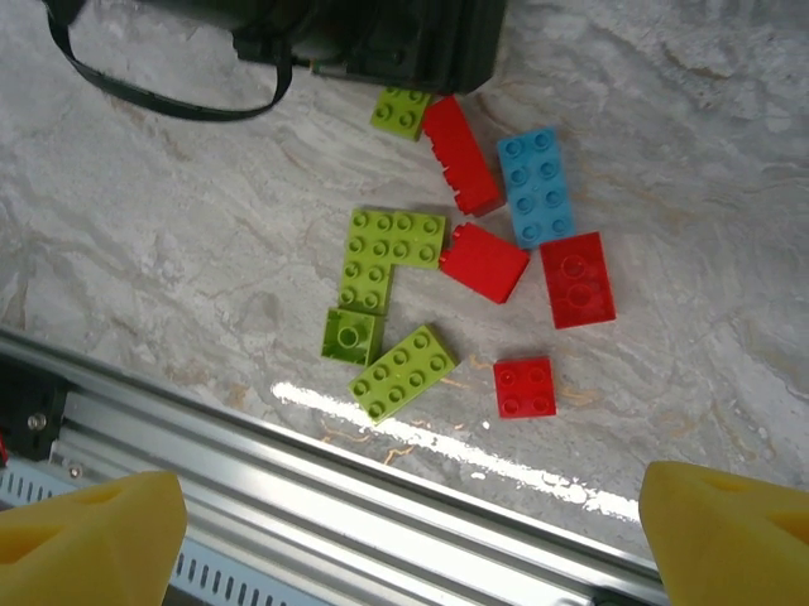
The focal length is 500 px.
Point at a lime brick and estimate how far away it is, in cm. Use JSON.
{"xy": [420, 360], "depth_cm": 29.2}
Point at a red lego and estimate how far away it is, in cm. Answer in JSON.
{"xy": [577, 277], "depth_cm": 26.4}
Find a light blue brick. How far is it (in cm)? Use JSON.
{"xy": [529, 157], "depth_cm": 27.4}
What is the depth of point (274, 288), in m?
0.340
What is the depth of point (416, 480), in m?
0.314
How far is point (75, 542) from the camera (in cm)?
6.6
